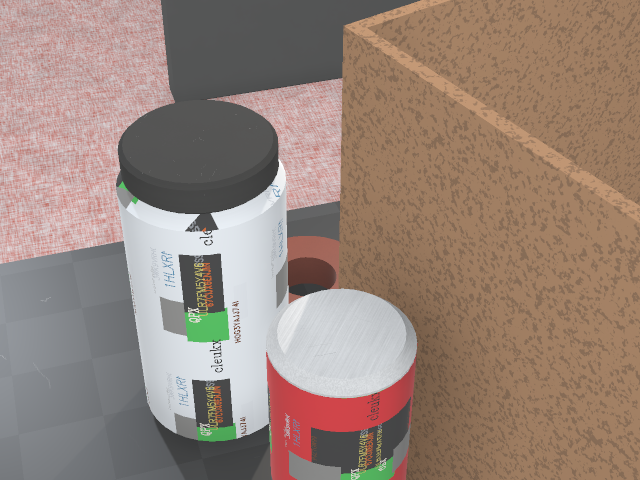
Prompt: How far is the surface at <248, 247> from me, looking through this camera? Write numbers in words.
Response: Forty-three centimetres.

Prompt: How far is the jar at <204, 261> from me, looking through this camera? Write numbers in words.
Response: Forty-two centimetres.

Prompt: How far is the surface at <217, 363> from me, looking through this camera? Write numbers in words.
Response: Forty-six centimetres.

